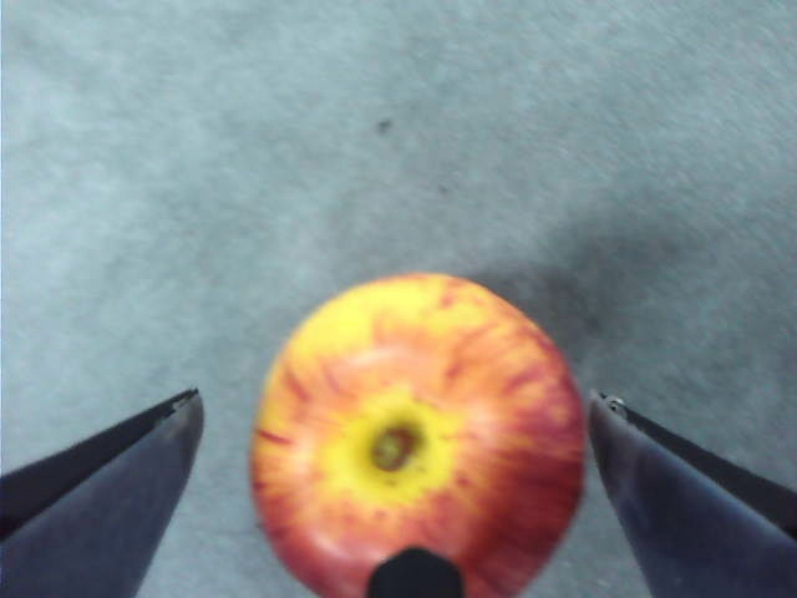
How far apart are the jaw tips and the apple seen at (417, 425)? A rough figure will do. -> From the fingertips, the distance to the apple seen at (417, 425) comes to 4 cm.
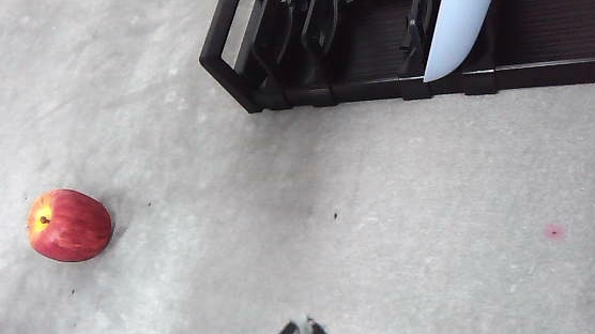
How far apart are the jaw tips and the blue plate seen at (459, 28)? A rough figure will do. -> From the fingertips, the distance to the blue plate seen at (459, 28) comes to 22 cm.
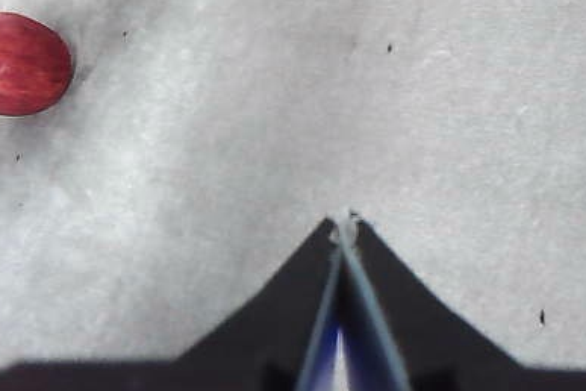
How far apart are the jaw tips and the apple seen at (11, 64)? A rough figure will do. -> From the fingertips, the distance to the apple seen at (11, 64) comes to 40 cm.
